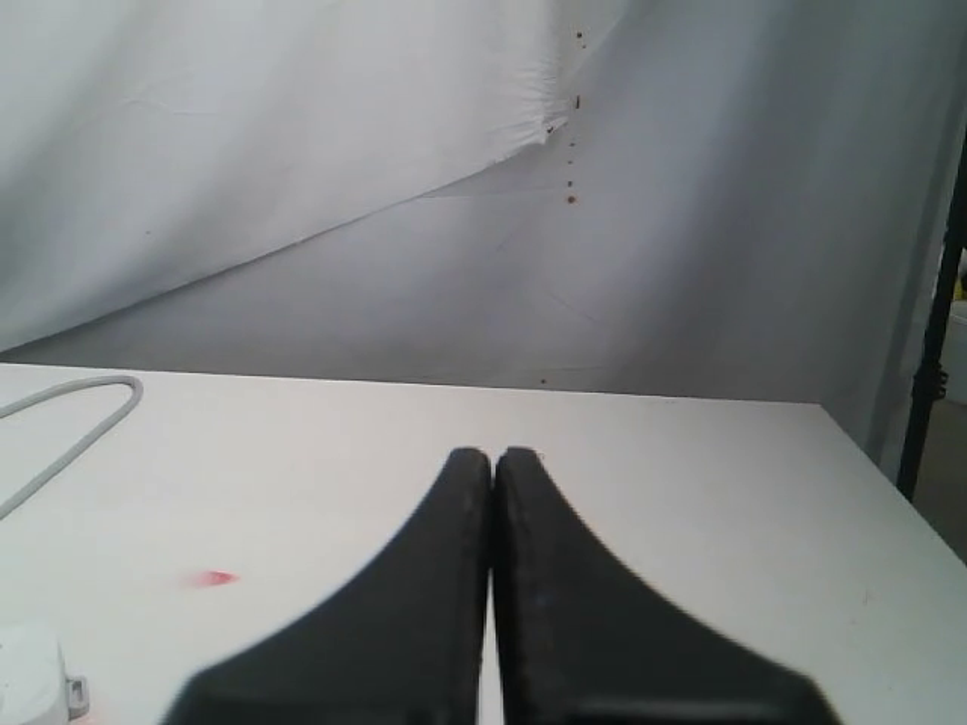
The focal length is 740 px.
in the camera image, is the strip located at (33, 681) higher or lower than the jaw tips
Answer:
The strip located at (33, 681) is lower in the camera image.
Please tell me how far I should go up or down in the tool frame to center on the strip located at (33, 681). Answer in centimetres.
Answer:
Go 18.5 centimetres down.
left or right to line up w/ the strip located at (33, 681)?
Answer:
From what I can see, left.
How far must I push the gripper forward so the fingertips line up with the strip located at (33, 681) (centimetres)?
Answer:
Around 15.5 centimetres forward.
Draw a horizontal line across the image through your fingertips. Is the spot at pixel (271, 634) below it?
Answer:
Yes.
